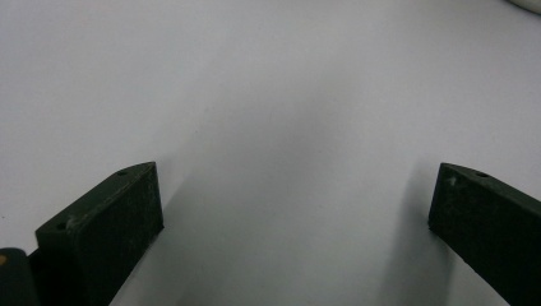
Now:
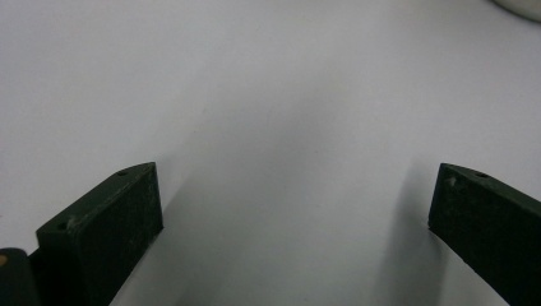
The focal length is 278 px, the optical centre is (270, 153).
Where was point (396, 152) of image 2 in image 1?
[400, 151]
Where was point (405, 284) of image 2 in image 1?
[410, 287]
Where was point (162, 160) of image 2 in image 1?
[163, 159]
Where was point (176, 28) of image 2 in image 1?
[178, 27]
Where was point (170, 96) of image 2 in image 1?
[171, 95]
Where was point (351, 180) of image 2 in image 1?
[355, 180]
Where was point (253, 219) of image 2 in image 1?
[254, 220]
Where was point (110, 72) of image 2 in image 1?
[111, 71]
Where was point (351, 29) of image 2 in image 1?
[354, 27]
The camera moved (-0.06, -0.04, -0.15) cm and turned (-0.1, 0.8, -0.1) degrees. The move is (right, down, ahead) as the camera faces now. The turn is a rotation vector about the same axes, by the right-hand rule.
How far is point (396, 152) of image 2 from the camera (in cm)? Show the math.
In image 1: (400, 151)
Lens distortion: small
Without the rotation = (400, 151) rotated by (0.1, -0.8, 0.1) degrees = (395, 151)
Shift in x = 395 - 396 = -1 px, too small to triangulate
Depth ≈ 11.0 cm
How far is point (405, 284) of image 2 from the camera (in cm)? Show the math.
In image 1: (410, 287)
Lens distortion: small
Without the rotation = (410, 287) rotated by (0.1, -0.8, 0.1) degrees = (405, 286)
Shift in y = 286 - 284 = 2 px, too small to triangulate
Depth ≈ 9.1 cm
